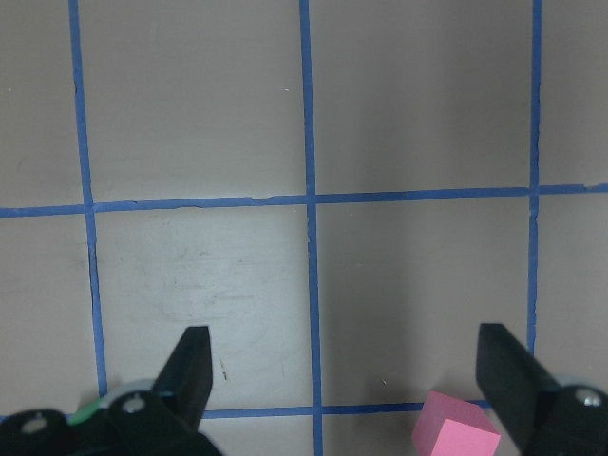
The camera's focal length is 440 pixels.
Can you tell me whether point (161, 432) or point (125, 269) is closer to the camera?

point (161, 432)

Next, the distance between point (383, 185) and point (161, 432).

roughly 40.8 centimetres

Depth to point (410, 326), please.

Estimated at 48.7 centimetres.

What's the distance to point (383, 185) from the camera position?

I'd say 47.2 centimetres.

What is the depth value of point (226, 327)?

Looks like 48.6 centimetres.

Find the depth of point (54, 92).

46.1 centimetres or so.

Could you check if point (2, 410) is closer to the camera than 100 centimetres? Write 1 for yes and 0 for no.

1

